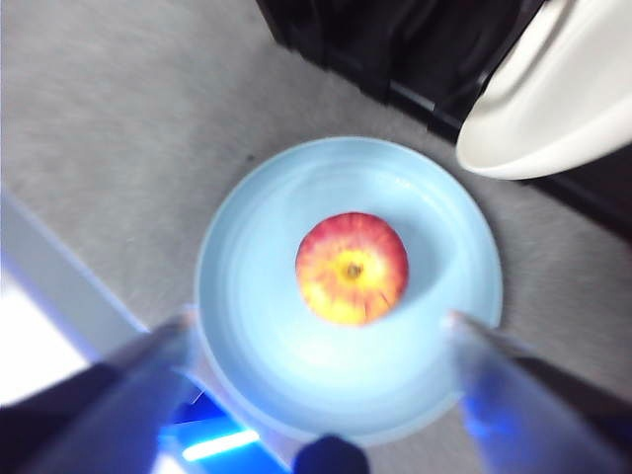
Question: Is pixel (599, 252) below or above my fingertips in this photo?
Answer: Above.

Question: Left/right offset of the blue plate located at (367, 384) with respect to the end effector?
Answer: Right: 3 centimetres.

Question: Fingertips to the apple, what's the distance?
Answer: 11 centimetres.

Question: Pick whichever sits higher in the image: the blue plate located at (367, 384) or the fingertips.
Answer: The fingertips.

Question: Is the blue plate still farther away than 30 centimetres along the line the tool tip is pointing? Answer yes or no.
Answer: No.

